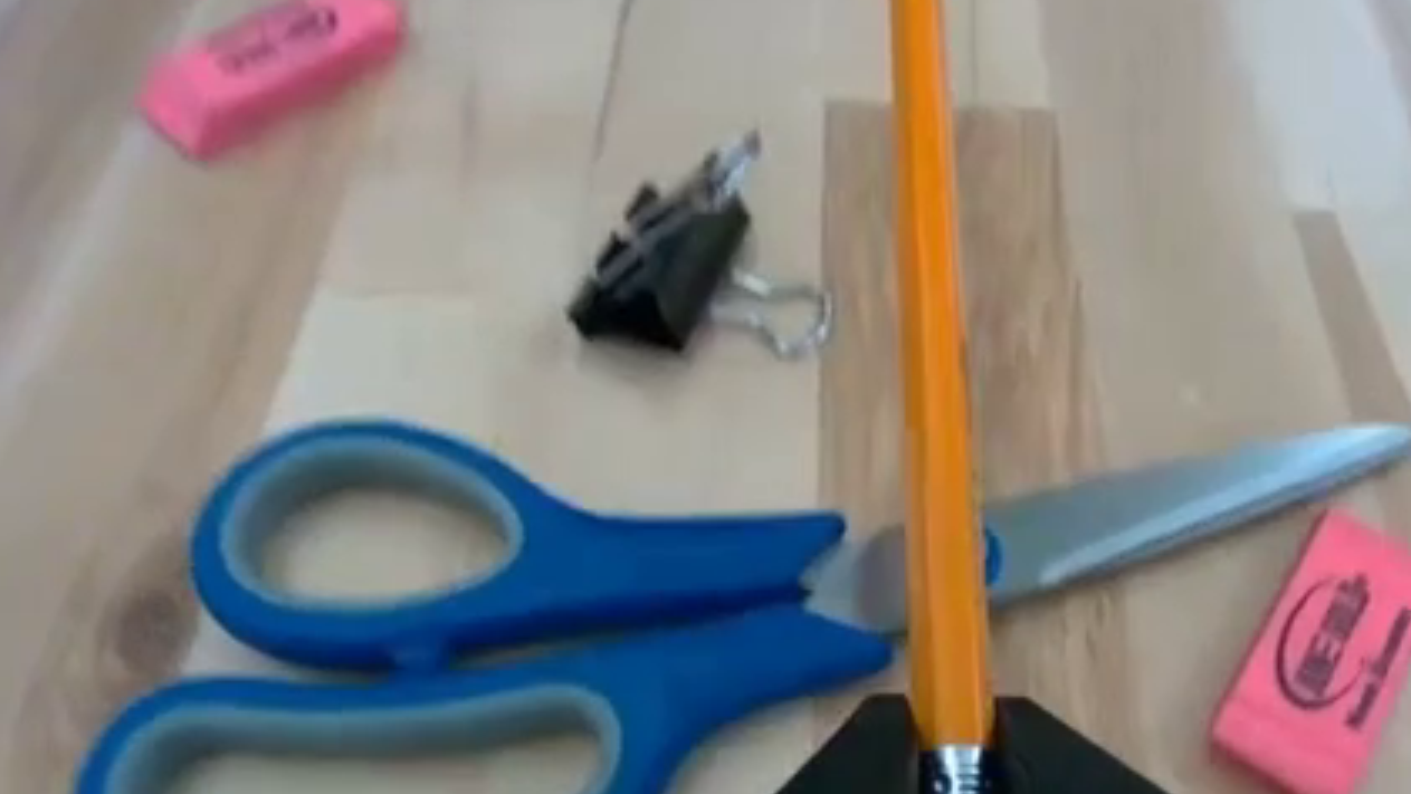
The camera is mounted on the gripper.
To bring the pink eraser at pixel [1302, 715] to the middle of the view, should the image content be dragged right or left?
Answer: left
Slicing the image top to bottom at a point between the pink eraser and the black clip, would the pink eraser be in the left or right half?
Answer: right
